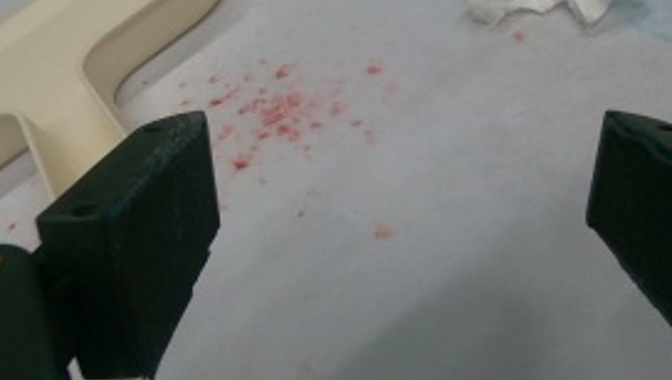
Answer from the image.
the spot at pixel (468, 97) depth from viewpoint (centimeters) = 15.3
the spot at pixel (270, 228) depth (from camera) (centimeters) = 15.0
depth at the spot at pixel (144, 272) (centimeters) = 8.1
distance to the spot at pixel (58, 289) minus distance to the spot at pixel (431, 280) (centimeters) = -5.4
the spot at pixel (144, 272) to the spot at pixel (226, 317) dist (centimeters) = 6.3
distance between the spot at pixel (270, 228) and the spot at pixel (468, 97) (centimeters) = 6.8
